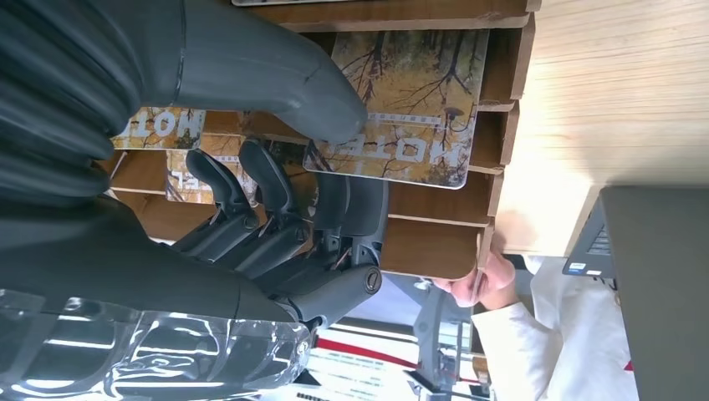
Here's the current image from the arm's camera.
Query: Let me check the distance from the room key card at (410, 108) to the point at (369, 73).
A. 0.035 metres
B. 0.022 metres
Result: B
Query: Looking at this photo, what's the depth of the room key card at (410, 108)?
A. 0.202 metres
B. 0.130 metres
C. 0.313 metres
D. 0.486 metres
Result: B
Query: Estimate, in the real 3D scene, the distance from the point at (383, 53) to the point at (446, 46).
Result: 0.024 metres
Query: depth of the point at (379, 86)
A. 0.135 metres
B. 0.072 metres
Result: A
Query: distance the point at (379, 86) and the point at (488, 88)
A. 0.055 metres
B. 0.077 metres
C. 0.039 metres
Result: C
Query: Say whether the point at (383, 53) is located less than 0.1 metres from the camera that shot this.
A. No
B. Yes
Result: A
